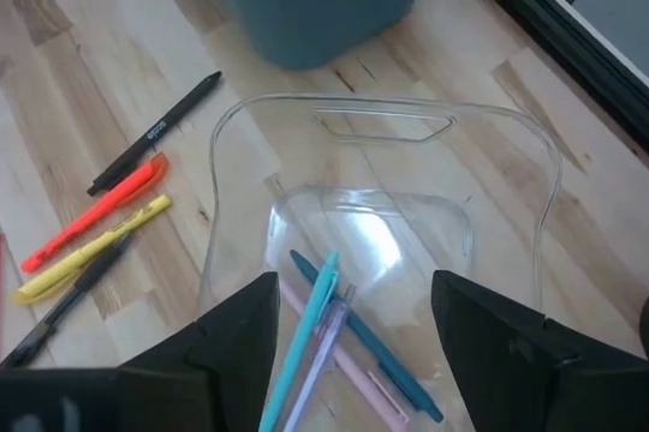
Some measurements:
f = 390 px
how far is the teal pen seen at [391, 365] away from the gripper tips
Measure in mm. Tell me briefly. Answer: 169 mm, roughly.
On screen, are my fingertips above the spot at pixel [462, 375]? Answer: Yes.
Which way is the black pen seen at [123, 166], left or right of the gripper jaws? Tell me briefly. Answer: Pretty sure it's left.
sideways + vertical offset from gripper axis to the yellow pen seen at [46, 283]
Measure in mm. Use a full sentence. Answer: It's 213 mm to the left and 90 mm down in the gripper's frame.
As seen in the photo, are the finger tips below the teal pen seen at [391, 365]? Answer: No.
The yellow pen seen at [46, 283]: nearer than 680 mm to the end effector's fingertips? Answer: Yes.
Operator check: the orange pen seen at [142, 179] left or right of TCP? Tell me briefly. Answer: Left!
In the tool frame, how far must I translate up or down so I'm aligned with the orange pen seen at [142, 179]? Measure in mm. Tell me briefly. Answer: It's 23 mm down in the gripper's frame.
